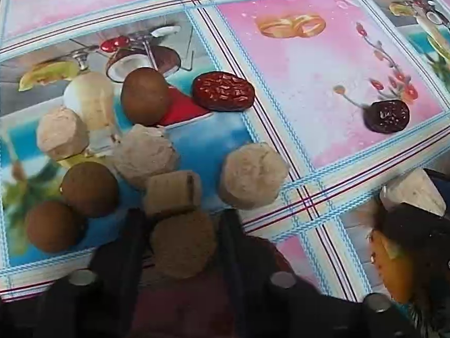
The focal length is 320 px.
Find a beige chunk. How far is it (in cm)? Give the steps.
Location: (254, 173)
Endpoints: (246, 208), (260, 142)
Size in the image = sqrt((260 - 246)**2 + (208 - 142)**2) = 67 px
Real size ~ 2.7 cm
Distance = focal length * real size / size in the image = 320 * 2.7 / 67 = 12.9 cm
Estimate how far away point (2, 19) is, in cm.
20.0
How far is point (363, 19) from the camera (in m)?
0.20
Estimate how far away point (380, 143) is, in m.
0.15
